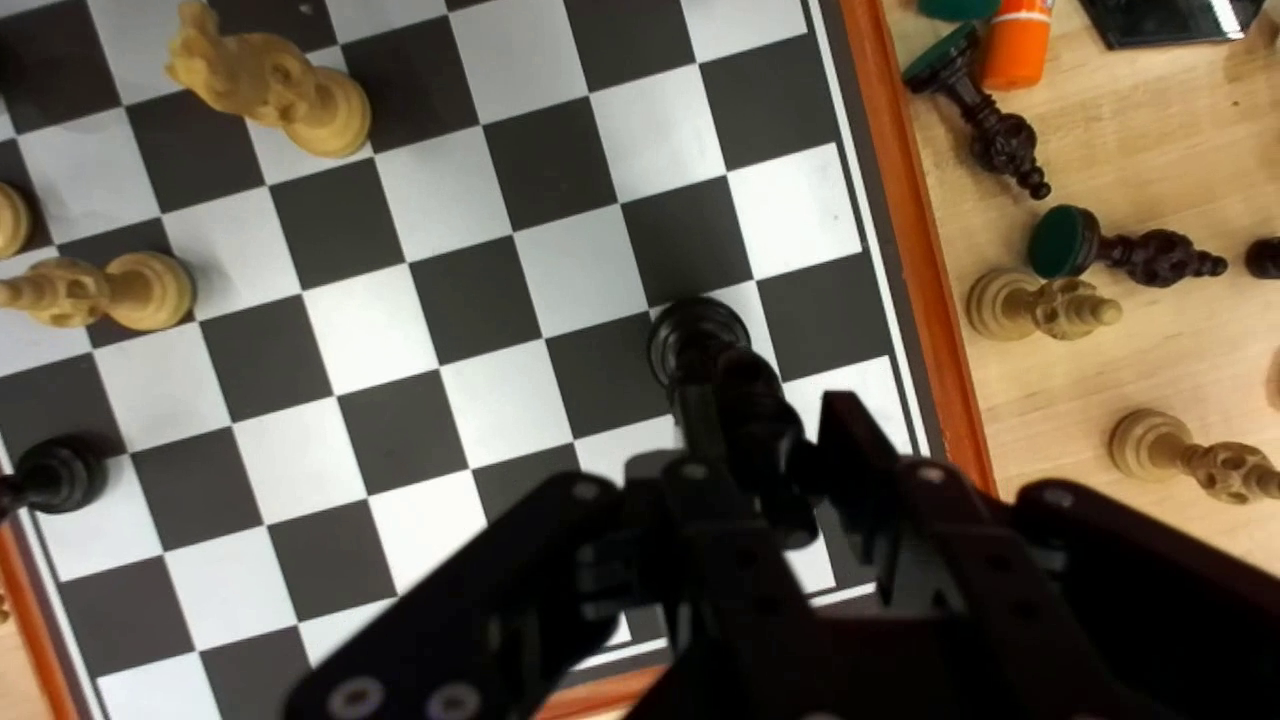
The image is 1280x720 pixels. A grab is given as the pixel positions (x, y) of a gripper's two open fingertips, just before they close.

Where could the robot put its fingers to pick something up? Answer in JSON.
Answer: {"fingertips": [[987, 256], [1120, 345]]}

